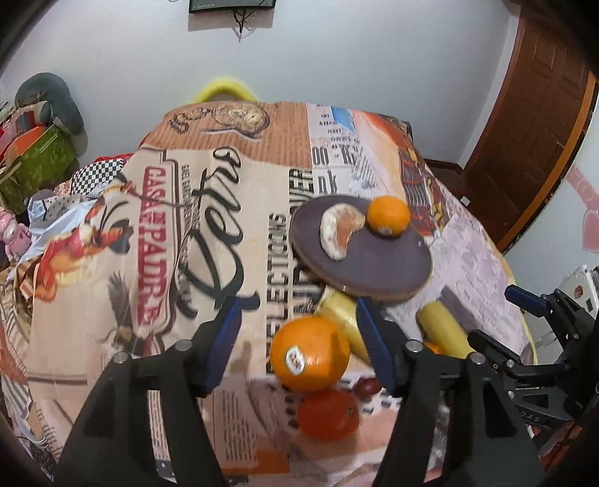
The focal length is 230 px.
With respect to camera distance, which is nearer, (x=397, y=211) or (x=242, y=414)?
(x=242, y=414)

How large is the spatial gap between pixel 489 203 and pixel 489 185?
0.529 feet

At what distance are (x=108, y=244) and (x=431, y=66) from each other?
179.2 cm

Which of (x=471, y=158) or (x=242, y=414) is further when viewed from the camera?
(x=471, y=158)

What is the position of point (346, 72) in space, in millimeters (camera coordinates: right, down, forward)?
(262, -950, 1023)

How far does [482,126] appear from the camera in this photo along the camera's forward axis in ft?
4.523

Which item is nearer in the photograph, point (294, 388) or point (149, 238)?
point (294, 388)

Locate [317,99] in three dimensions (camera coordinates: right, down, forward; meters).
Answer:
(0.099, -0.813, 1.133)

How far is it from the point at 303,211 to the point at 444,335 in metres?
0.228

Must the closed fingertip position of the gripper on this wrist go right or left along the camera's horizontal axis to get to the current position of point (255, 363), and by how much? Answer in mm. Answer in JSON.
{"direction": "left", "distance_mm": 40}

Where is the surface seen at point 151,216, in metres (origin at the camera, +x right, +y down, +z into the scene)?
(-0.192, -0.033, 0.251)

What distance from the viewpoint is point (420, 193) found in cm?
39.9

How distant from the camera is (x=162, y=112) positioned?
93.1 centimetres

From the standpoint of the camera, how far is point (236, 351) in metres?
0.189

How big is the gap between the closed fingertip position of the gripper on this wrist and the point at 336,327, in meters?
0.068

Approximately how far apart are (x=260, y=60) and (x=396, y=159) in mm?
960

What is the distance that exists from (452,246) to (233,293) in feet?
1.086

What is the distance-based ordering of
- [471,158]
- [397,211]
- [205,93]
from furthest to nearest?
[471,158] → [205,93] → [397,211]

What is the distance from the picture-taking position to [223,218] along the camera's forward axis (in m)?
0.281

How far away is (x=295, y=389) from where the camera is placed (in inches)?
6.07

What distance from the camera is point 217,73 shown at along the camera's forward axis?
87.5 cm

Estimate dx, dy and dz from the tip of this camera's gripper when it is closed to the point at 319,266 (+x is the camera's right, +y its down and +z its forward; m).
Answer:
(0.021, -0.009, 0.108)

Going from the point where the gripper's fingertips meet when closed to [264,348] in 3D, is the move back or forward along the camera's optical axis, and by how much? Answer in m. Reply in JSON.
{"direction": "forward", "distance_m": 0.064}

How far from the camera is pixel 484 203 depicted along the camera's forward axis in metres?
1.540

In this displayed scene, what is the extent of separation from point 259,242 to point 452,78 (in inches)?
72.71

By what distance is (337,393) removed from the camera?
0.489 feet

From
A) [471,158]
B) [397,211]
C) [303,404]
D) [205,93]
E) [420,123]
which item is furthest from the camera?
[471,158]
